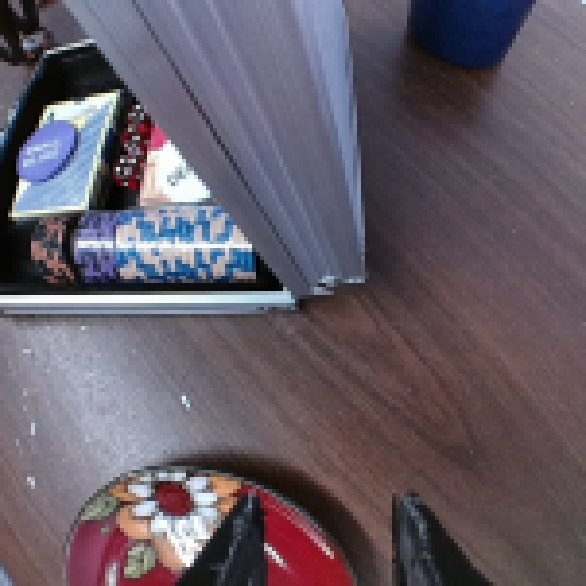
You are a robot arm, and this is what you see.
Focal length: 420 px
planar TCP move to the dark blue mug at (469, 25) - right 0.095 meters; up 0.158 meters
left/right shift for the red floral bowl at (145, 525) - left 0.092 meters
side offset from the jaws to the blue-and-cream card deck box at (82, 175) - left 0.144 meters
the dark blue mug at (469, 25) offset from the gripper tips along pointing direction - 0.213 meters
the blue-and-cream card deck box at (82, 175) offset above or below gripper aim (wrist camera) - up 0.065 meters
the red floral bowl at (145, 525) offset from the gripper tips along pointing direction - 0.049 meters
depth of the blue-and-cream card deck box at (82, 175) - 0.211 meters
